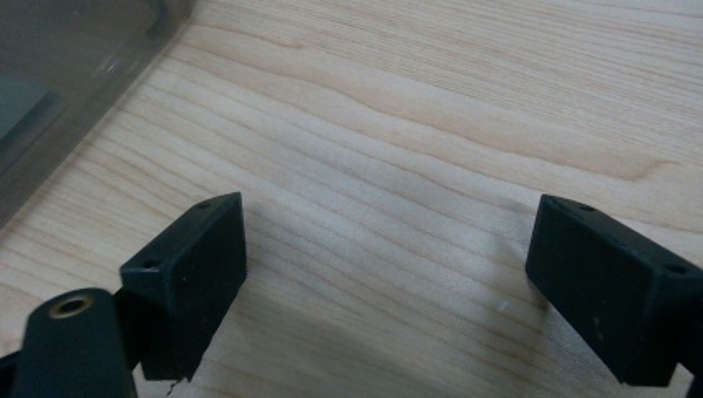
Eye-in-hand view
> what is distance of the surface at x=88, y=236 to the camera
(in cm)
10.6
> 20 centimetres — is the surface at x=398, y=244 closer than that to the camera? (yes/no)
yes
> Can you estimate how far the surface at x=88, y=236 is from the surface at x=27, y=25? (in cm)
11.1
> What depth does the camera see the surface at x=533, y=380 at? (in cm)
8.7
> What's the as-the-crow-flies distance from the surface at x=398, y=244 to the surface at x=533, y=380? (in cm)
4.7
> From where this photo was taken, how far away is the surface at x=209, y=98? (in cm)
13.1
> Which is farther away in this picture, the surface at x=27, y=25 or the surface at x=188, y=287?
surface at x=27, y=25
